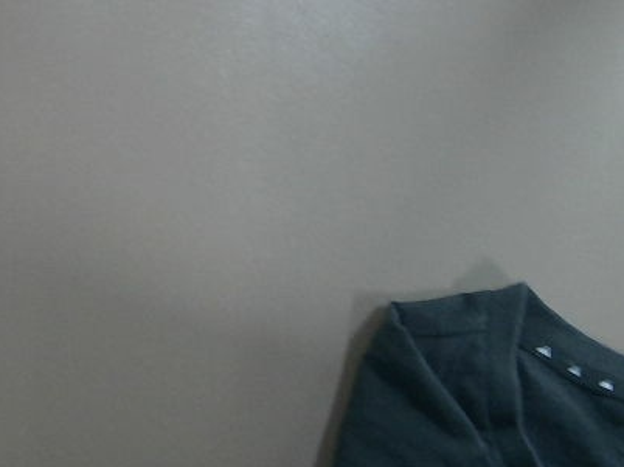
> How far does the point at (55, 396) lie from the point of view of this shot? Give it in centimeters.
around 23.9 cm
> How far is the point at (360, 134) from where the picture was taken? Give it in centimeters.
around 31.5 cm
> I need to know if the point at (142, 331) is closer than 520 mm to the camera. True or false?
true
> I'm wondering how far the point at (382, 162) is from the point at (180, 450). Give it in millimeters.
around 148 mm
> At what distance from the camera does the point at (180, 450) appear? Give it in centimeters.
around 25.7 cm
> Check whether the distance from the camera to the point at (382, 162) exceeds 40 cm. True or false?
false
